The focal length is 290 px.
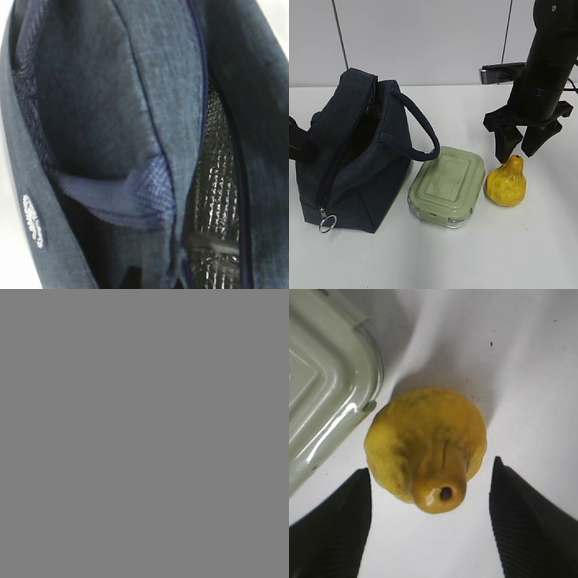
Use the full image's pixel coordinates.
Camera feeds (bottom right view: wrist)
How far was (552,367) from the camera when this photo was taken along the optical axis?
0.183 metres

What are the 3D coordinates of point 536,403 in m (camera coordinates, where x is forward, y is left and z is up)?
(0.193, -0.067, 0.020)

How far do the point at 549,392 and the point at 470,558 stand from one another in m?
0.153

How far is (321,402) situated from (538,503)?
4.22 inches

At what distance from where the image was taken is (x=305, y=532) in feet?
0.244

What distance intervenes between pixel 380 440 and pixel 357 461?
0.079 m

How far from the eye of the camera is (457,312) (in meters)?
0.176

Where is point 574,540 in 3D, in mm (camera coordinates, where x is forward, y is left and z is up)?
(71, -33, -25)

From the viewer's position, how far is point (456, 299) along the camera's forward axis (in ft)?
0.569

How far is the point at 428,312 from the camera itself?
7.01 inches

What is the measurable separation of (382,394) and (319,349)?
7.4cm

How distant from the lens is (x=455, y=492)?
127 millimetres

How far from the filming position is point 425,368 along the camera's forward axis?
0.632 ft

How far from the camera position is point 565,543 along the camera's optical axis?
0.228ft

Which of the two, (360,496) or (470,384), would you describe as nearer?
(360,496)

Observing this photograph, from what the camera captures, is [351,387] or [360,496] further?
[351,387]

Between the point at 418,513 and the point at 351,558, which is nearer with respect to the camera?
the point at 351,558
